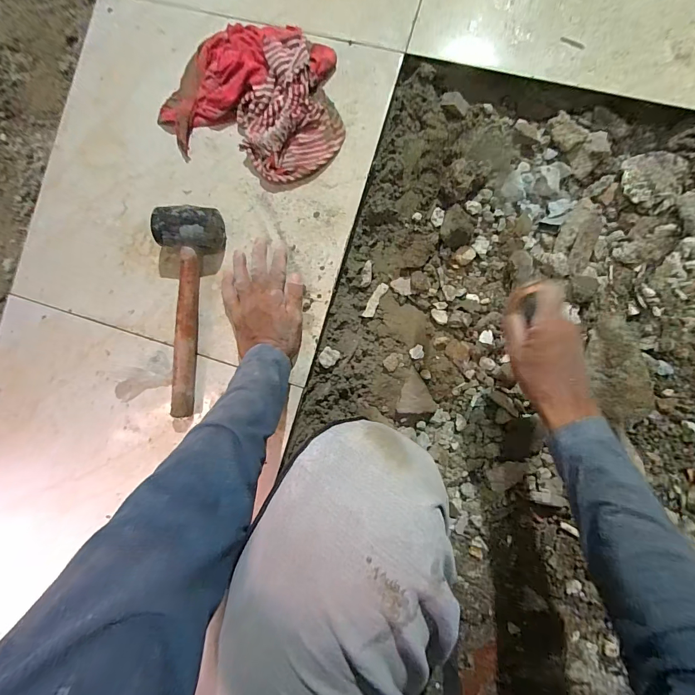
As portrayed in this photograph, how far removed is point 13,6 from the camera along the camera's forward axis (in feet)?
2.223

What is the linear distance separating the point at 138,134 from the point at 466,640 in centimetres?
89.8

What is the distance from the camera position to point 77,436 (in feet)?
1.898

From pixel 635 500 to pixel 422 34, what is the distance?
0.633 meters

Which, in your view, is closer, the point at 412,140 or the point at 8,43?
the point at 412,140

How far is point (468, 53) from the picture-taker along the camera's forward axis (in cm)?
53.1

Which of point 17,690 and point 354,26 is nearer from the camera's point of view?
point 17,690

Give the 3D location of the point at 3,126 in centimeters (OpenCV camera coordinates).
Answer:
(-62.8, -40.3, 68.4)

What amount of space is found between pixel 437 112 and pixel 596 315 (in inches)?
14.63

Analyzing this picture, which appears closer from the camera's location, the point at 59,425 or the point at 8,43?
the point at 59,425

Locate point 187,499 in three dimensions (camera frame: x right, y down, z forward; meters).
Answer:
(-0.122, 0.116, 0.286)

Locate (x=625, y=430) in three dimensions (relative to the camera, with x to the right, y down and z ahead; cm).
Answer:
(38.7, 11.5, 52.2)

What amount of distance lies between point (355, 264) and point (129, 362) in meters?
0.370

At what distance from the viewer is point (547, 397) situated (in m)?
0.383

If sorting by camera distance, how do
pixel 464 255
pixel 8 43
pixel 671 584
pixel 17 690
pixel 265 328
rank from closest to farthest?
pixel 17 690, pixel 671 584, pixel 265 328, pixel 464 255, pixel 8 43

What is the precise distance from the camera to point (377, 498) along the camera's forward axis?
201mm

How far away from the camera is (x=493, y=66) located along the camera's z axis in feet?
1.735

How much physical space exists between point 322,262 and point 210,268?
0.555 feet

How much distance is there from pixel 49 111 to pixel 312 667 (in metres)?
0.933

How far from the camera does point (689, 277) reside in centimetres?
53.1

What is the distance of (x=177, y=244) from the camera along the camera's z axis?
52.2 centimetres

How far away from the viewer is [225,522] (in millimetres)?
280

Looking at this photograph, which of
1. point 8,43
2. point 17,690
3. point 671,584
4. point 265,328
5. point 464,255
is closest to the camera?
point 17,690
